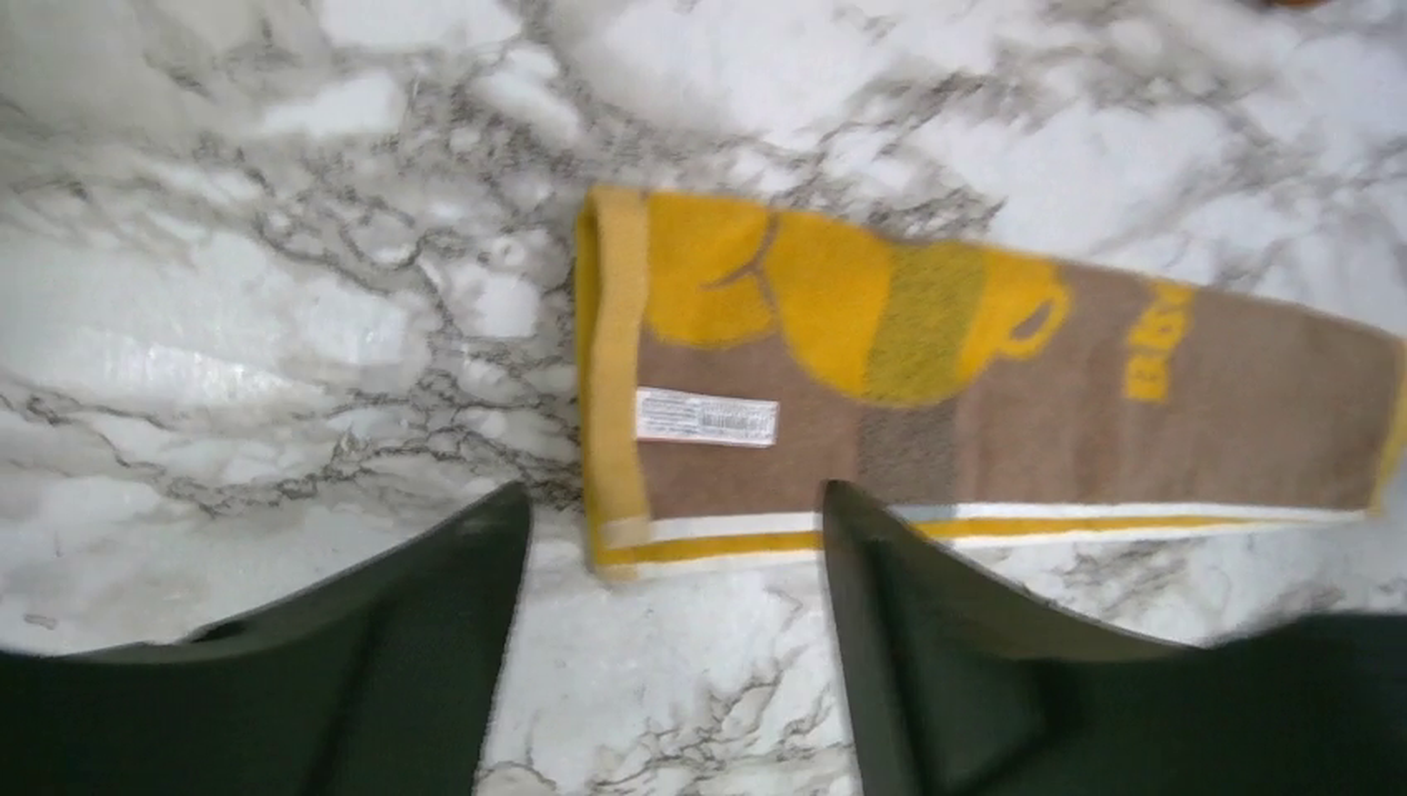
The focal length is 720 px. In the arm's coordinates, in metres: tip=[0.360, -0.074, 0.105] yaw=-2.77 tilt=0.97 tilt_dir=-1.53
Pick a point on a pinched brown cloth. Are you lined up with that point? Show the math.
Pinched brown cloth: pixel (1047, 398)
Going straight down, the gripper lands at: (555, 467)
Offset right in the picture: about 0.220 m
Offset up in the picture: about 0.026 m
Picture right, in the arm's axes = (cos(yaw), sin(yaw)) = (cos(-2.77), sin(-2.77)) = (-0.932, -0.363)
Picture up, in the arm's axes = (-sin(yaw), cos(yaw)) = (0.363, -0.932)
Move = offset right * picture right + offset up * picture up = 0.220 * (-0.932, -0.363) + 0.026 * (0.363, -0.932) = (-0.196, -0.104) m
Target = tip + move = (0.360, -0.074) + (-0.196, -0.104) = (0.164, -0.178) m
Distance to move = sqrt((-0.196)^2 + (-0.104)^2) = 0.222 m
Lined up (within 0.02 m)? 0.222 >= 0.02, so no
